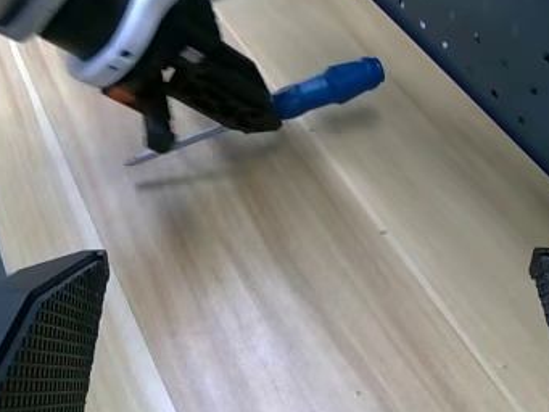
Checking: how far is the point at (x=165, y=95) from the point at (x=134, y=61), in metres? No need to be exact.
I get 0.03 metres.
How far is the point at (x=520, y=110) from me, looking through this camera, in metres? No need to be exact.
It's 0.35 metres away.
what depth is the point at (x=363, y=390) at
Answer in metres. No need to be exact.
I'd say 0.29 metres.
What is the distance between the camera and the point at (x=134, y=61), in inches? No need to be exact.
The camera is 11 inches from the point at (x=134, y=61).
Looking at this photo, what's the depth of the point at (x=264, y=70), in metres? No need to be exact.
Somewhere near 0.41 metres.
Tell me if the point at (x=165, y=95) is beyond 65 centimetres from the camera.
no
